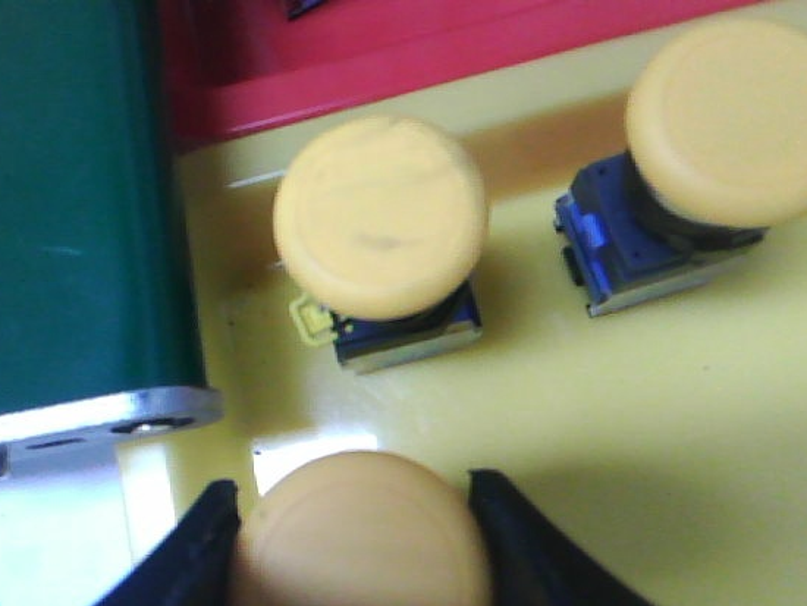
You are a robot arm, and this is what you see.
What's the depth to the red tray near <310, 79>? Measure in inches.
The distance from the camera to the red tray near <310, 79> comes out to 7.3 inches.

0.95 inches wide hole, the round yellow cap near <380, 204> pass or not
no

In three-dimensional space, how far apart are the yellow tray near <658, 424> and the button near <361, 575>? Measure in inches.
In the real scene, the yellow tray near <658, 424> and the button near <361, 575> are separated by 4.8 inches, point to point.

Could you tell me how far apart the red tray near <310, 79> and the round yellow cap near <380, 204> really are? Measure in inches.
Measured point to point, the red tray near <310, 79> and the round yellow cap near <380, 204> are 3.0 inches apart.

I want to know how far the round yellow cap near <380, 204> is from the camera. Measure in inches.
In camera coordinates, the round yellow cap near <380, 204> has a depth of 4.9 inches.

